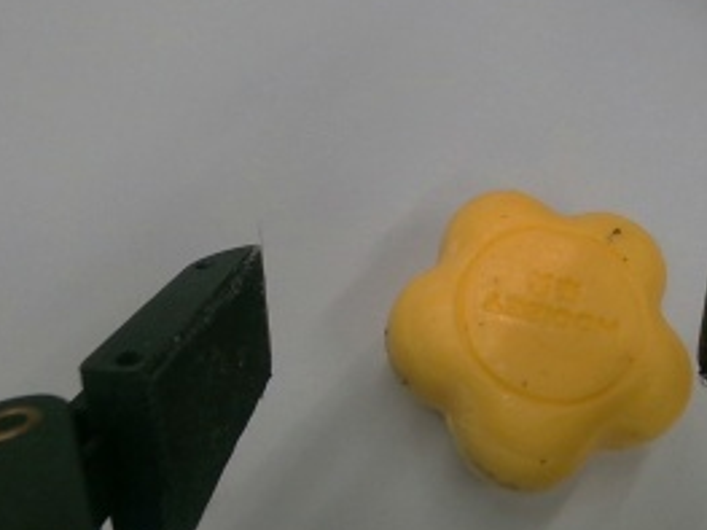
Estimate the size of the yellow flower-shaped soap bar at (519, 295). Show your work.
Physical size ≈ 5.8 cm
Opposite edges: (475, 199), (591, 451)
Size in pixels = √((591 - 475)² + (451 - 199)²) = 277 px
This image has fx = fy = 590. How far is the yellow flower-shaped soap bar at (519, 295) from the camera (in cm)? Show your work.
Depth = focal length · physical size / size in pixels = 590 · 5.8 / 277 = 12.4 cm
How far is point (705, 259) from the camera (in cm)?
16.3
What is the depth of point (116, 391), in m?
0.064
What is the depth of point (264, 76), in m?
0.186
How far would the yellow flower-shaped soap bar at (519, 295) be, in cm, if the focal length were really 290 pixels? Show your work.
Depth = focal length · physical size / size in pixels = 290 · 5.8 / 277 = 6.1 cm
